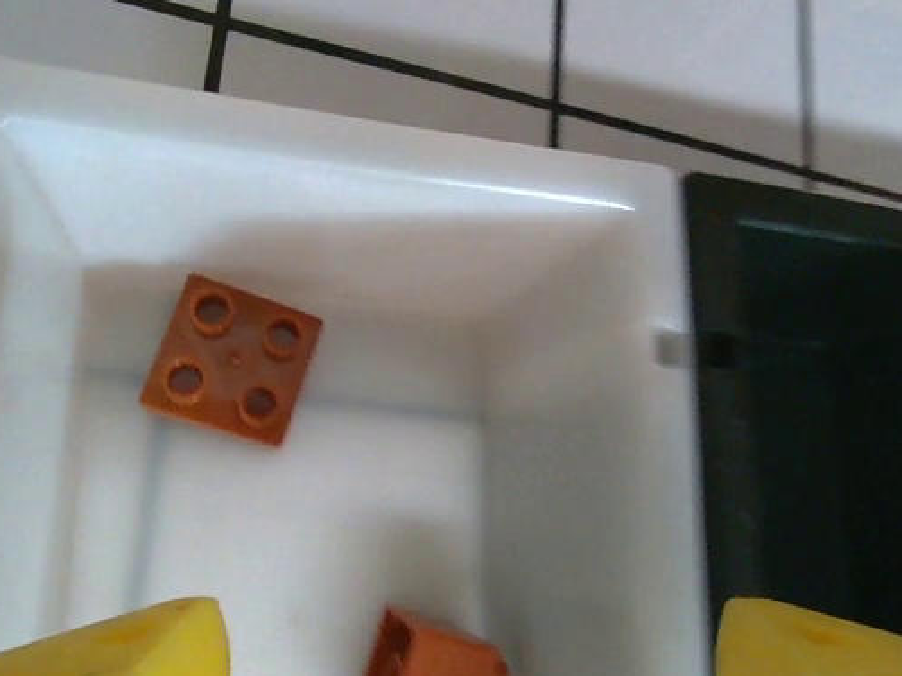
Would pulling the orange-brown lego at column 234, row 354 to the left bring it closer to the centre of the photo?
no
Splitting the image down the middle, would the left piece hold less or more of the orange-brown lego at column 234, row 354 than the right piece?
more
